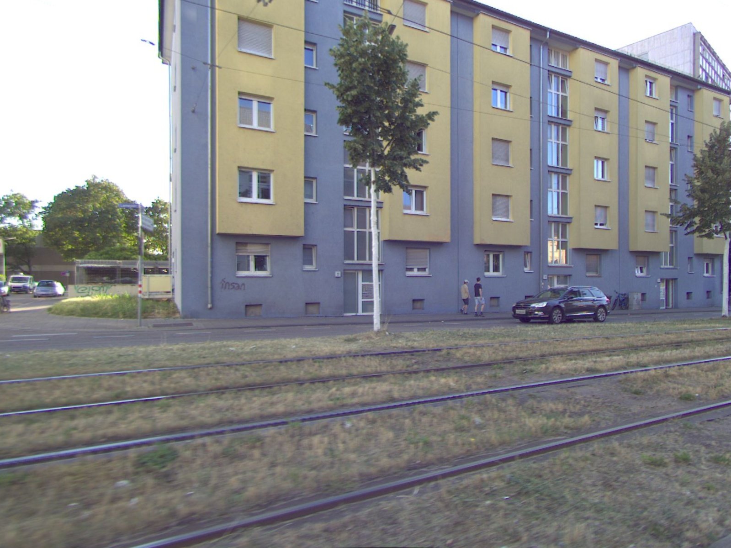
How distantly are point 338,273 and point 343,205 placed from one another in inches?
119

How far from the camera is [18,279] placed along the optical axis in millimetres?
57003

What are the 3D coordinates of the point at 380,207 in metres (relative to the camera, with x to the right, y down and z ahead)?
(0.71, -2.95, 20.83)

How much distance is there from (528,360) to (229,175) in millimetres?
13942

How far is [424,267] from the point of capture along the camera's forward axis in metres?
22.1

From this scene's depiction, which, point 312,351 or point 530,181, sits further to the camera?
point 530,181

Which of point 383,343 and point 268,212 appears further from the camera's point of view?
point 268,212

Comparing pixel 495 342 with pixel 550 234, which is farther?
pixel 550 234

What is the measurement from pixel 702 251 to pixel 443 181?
77.6ft

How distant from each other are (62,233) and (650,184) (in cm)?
5334

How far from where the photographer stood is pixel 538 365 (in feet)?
21.8

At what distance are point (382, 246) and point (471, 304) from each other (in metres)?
5.10

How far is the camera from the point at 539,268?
82.3 ft

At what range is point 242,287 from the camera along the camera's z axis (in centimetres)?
1829

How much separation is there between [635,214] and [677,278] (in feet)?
22.6

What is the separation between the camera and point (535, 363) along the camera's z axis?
6739mm

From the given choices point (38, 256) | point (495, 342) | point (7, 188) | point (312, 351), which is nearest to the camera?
point (312, 351)

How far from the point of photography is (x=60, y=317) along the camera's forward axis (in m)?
16.0

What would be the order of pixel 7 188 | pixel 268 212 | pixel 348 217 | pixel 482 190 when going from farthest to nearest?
pixel 7 188 → pixel 482 190 → pixel 348 217 → pixel 268 212

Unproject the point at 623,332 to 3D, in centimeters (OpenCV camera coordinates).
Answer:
(639, 139, 1077)

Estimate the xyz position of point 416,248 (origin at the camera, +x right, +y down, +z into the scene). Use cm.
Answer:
(252, -119, 2189)

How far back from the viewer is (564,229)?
85.8 feet

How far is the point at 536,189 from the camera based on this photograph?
24.8m
